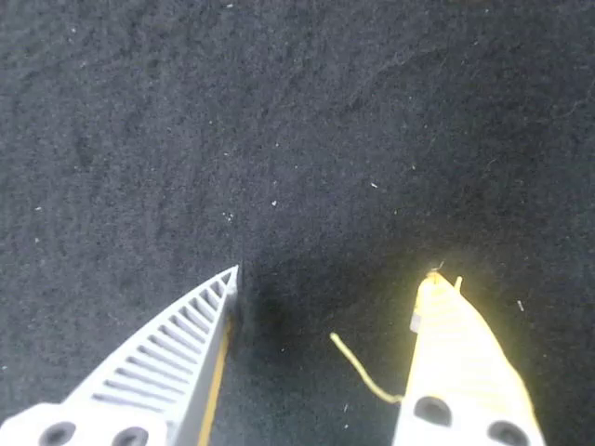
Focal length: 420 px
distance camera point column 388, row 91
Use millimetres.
~140 mm
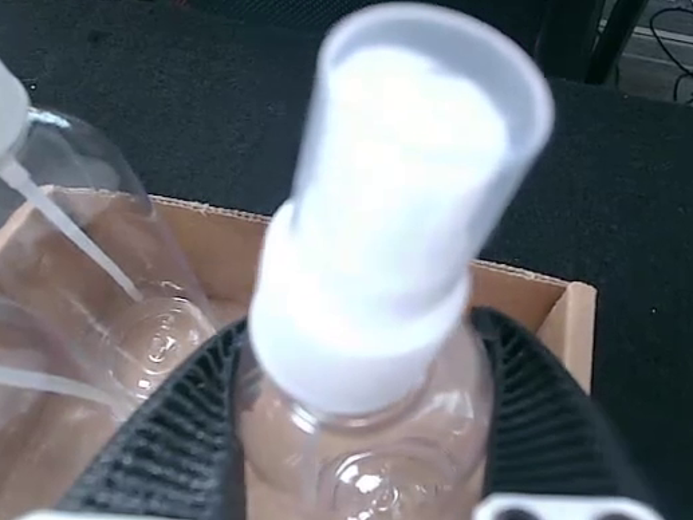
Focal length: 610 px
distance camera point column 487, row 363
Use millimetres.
~107 mm
